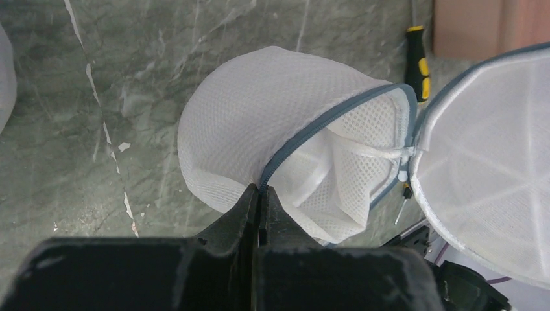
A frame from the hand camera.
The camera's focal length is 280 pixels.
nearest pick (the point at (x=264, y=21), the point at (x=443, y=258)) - the point at (x=264, y=21)
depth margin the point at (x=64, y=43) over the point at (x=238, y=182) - 1.2 in
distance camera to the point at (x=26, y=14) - 6.7 in
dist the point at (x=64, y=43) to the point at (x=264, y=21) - 6.2 in
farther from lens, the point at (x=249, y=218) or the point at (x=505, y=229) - the point at (x=505, y=229)
